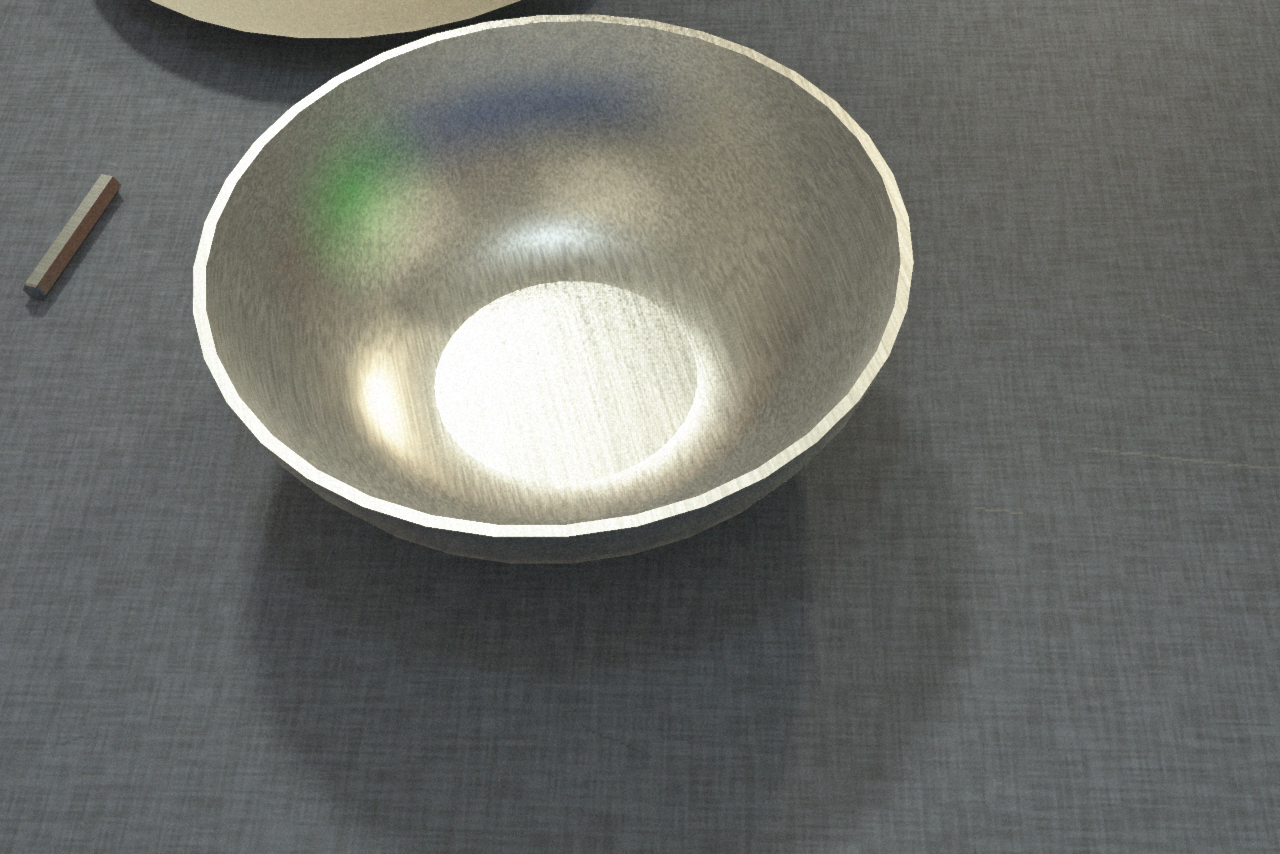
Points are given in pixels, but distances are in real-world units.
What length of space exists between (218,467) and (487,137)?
117 mm

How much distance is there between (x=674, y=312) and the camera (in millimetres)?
462

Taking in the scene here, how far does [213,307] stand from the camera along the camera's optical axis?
1.326 ft

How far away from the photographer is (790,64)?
1.739 feet

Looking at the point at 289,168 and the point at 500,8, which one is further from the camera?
the point at 500,8

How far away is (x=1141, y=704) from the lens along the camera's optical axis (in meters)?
0.389

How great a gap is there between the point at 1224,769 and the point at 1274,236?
0.171m

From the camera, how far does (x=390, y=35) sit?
545 millimetres

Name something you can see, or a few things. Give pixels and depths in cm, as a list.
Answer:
- bowl [553, 285]: 47.0 cm

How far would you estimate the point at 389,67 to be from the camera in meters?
0.454

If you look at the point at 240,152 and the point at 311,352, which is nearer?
the point at 311,352

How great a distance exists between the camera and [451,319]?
1.517ft

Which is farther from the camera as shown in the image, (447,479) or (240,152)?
(240,152)

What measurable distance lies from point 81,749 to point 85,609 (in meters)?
0.038

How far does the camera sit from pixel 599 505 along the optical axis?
0.421 meters

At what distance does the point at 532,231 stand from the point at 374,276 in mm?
47

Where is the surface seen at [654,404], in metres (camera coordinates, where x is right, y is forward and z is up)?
(0.004, 0.442, 0.006)

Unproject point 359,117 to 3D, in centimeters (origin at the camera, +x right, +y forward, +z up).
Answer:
(-7.5, 45.6, 8.3)
